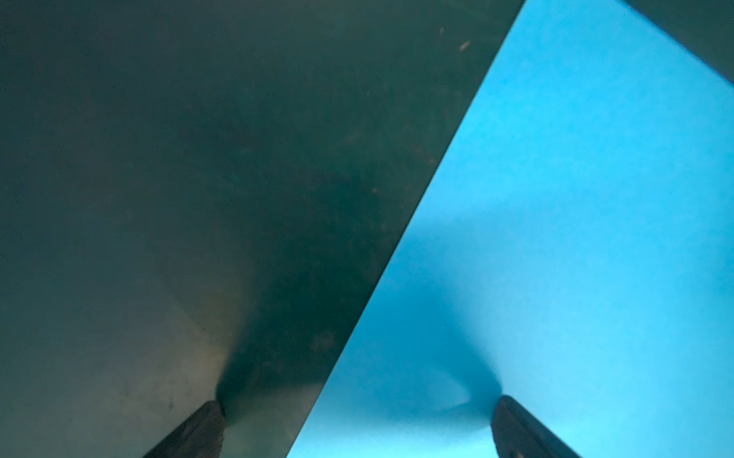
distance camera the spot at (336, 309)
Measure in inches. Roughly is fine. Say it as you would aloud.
Three inches
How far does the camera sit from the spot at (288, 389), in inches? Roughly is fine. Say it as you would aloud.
Four inches
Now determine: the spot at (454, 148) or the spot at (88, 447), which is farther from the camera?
The spot at (88, 447)
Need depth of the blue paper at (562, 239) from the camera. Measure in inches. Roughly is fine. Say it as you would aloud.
Three inches
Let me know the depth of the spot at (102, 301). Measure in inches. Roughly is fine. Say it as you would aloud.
Three inches
